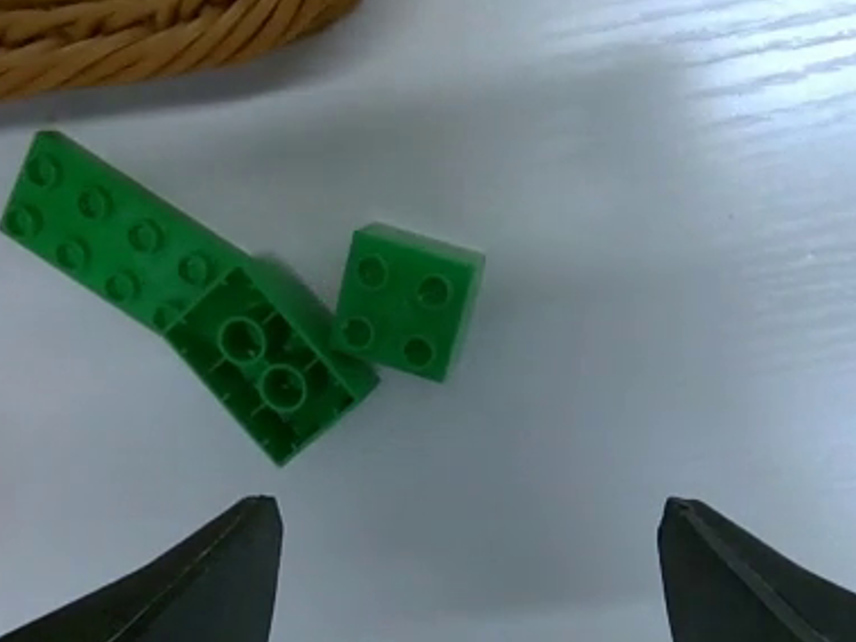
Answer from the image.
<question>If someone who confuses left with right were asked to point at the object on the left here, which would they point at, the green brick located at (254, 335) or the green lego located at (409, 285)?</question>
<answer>the green lego</answer>
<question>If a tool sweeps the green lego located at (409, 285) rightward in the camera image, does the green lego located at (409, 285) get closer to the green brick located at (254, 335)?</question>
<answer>no</answer>
